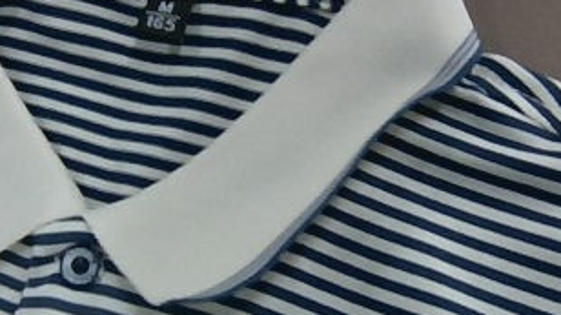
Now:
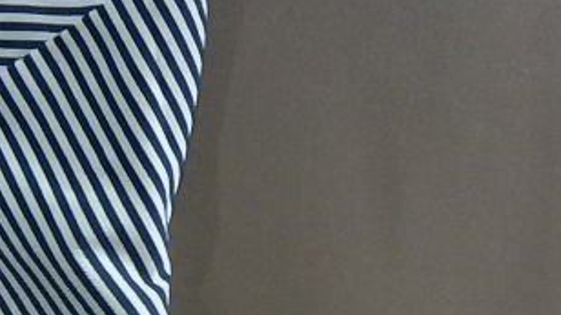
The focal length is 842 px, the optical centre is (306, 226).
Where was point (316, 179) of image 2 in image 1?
out of view
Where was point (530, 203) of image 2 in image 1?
out of view
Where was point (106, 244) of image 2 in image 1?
out of view
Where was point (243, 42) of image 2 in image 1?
out of view
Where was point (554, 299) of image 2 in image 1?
out of view
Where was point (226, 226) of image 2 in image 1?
out of view
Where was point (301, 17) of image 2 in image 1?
out of view
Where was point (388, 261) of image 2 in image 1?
out of view
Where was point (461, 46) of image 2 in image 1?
out of view
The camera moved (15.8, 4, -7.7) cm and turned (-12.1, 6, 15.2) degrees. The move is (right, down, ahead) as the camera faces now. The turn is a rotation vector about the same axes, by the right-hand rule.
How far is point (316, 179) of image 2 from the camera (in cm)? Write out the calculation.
Match in image 1: out of view, so can't triangulate
Depth by eye ≈ 29.2 cm
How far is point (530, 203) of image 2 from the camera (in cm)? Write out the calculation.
Match in image 1: out of view, so can't triangulate
Depth by eye ≈ 28.6 cm
